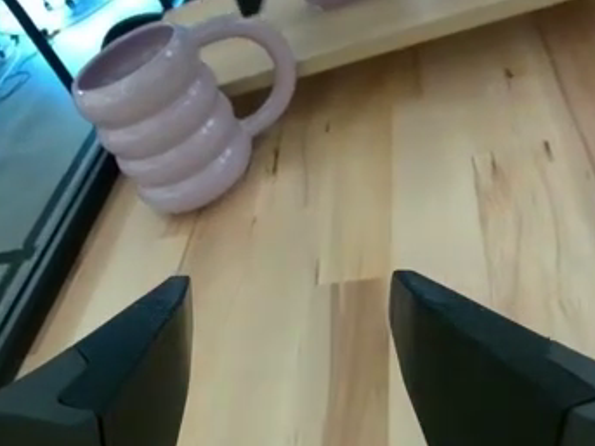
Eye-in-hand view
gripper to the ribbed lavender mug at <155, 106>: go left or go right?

Left

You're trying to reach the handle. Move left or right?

Left

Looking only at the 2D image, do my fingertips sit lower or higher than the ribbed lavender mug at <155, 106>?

Lower

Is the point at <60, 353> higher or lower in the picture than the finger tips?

Lower

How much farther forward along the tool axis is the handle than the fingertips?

About 10.6 in

